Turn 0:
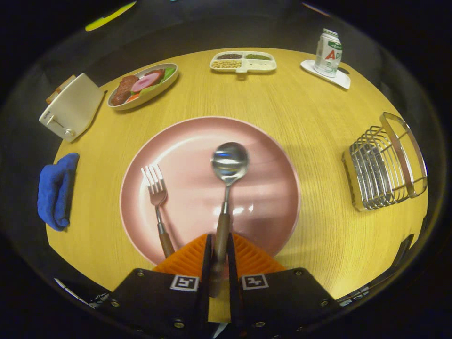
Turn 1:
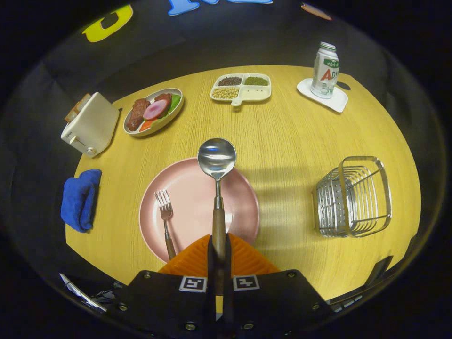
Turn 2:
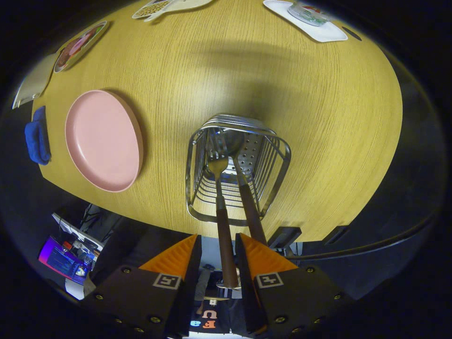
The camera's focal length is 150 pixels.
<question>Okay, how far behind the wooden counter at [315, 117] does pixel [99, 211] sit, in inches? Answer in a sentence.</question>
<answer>That's about 35.4 in.</answer>
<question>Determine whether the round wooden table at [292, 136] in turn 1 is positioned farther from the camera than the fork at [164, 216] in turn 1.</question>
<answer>Yes.</answer>
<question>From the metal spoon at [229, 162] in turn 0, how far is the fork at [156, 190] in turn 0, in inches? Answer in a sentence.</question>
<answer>That's roughly 3.8 in.</answer>
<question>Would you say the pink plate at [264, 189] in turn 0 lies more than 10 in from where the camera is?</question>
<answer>No.</answer>
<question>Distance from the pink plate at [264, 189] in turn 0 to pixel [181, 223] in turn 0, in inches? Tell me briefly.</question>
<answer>3.9 in</answer>
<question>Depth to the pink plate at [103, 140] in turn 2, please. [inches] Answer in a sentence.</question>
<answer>Its depth is about 8.5 in.</answer>
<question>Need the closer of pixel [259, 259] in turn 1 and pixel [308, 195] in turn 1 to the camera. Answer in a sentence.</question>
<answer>Pixel [259, 259] in turn 1 is closer to the camera.</answer>
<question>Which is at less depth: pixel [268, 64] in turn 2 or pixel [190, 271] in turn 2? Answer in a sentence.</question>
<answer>Pixel [190, 271] in turn 2 is closest.</answer>
